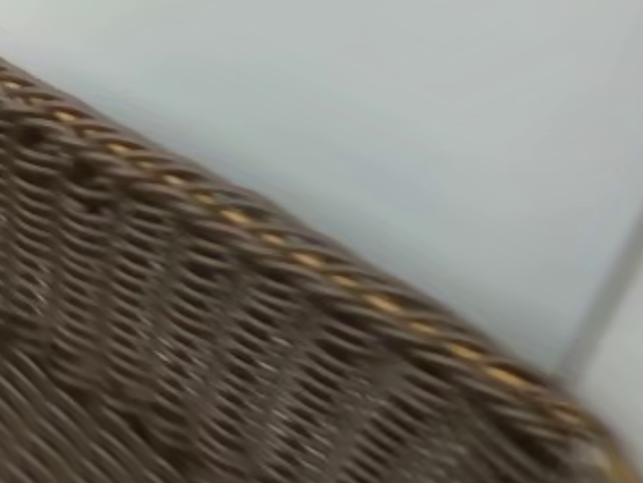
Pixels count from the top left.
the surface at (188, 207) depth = 377 millimetres
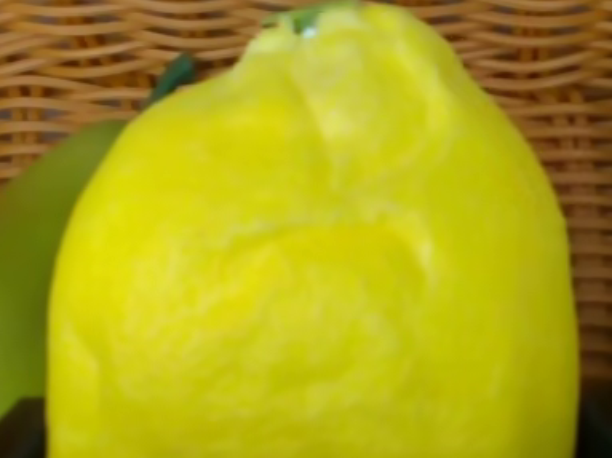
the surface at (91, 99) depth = 245 millimetres
